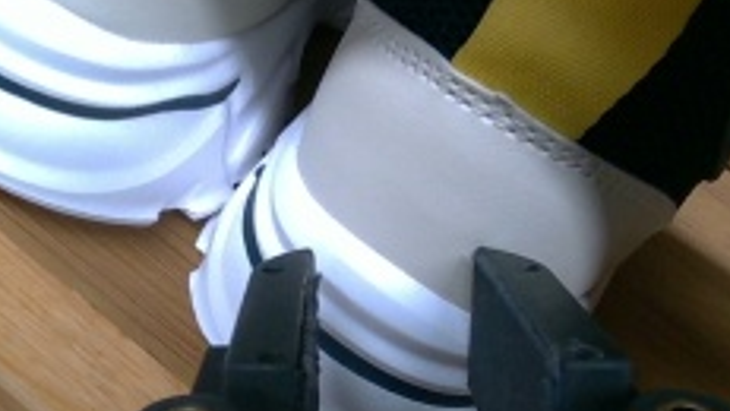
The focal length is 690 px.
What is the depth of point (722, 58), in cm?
9.1
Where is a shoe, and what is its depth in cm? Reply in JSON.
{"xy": [573, 45], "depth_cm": 9.2}
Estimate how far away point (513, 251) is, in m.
0.094
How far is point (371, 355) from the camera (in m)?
0.102
